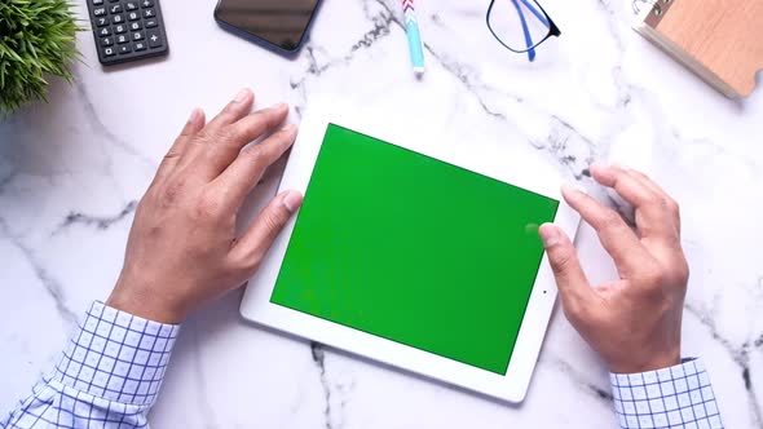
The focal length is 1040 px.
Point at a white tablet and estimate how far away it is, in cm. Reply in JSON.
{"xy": [411, 256], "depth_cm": 85.1}
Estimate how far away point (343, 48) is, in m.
0.86
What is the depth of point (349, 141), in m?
0.84
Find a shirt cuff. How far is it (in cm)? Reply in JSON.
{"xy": [117, 355], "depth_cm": 80.0}
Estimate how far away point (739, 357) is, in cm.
89.0
